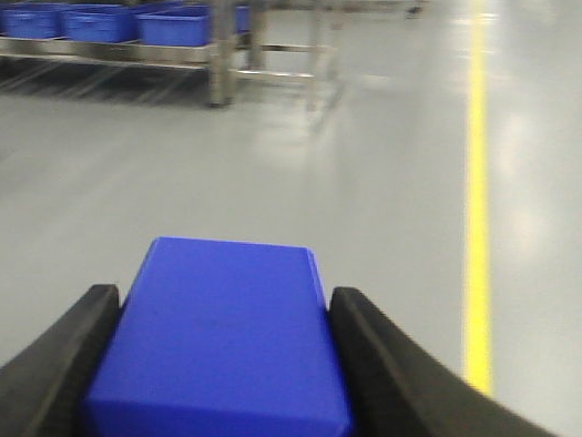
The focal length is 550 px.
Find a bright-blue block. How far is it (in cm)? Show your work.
Position in the image: (218, 378)
Endpoints: (105, 353), (335, 358)
Span in the image = √((335 − 105)² + (358 − 353)²) = 230 px
True span ≈ 4.1 cm
Distance = focal length × true span / span in the image = 550 × 4.1 / 230 = 9.8 cm
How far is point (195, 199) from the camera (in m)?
2.17
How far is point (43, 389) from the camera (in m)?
0.08
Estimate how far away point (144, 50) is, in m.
2.93
